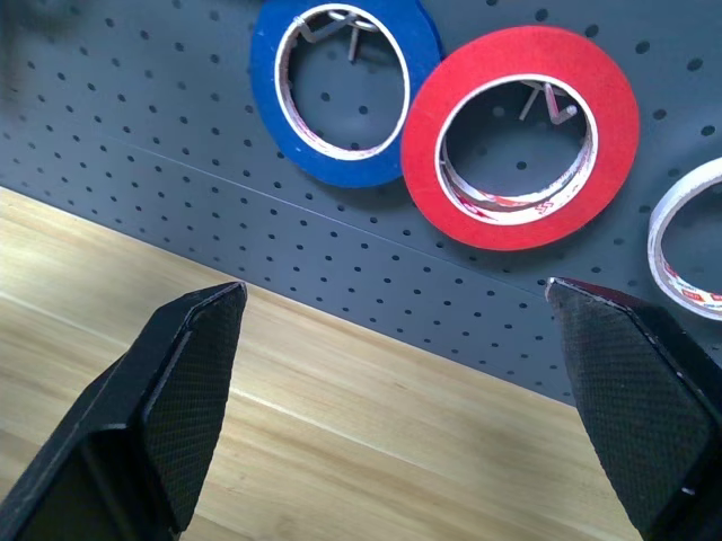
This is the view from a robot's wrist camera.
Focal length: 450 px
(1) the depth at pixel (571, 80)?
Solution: 7.6 inches
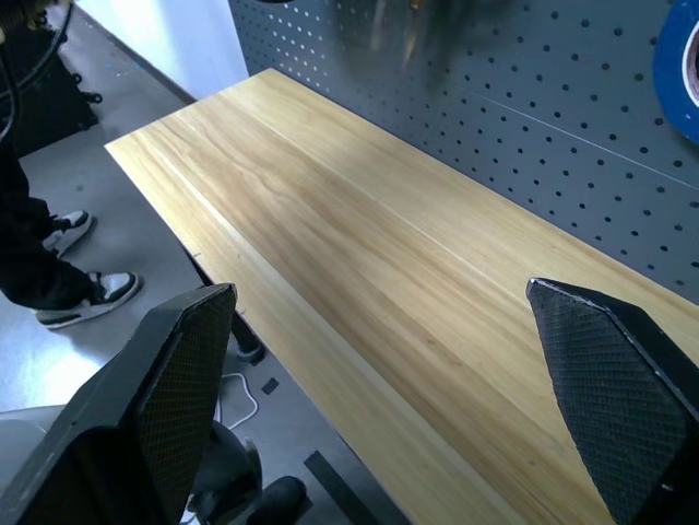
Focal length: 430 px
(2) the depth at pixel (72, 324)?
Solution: 53.3 inches
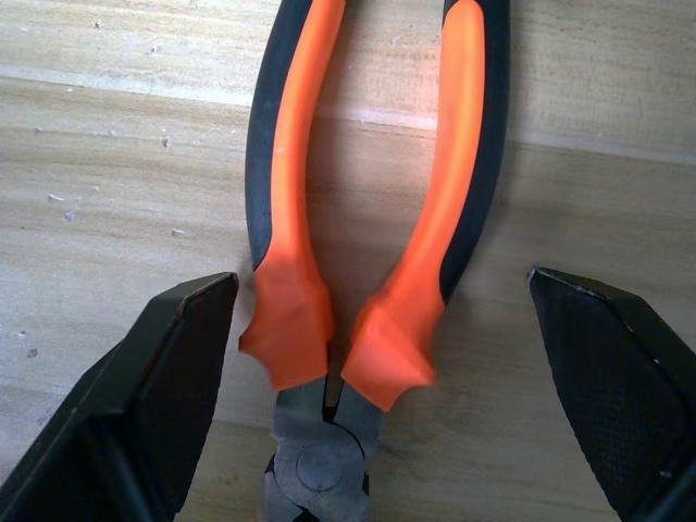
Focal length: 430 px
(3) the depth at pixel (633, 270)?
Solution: 4.1 inches
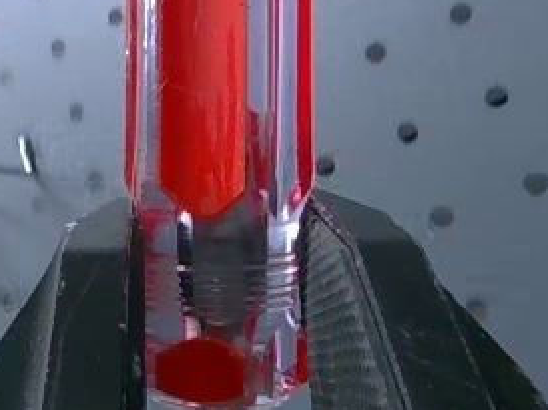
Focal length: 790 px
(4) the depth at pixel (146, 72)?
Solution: 3.8 inches
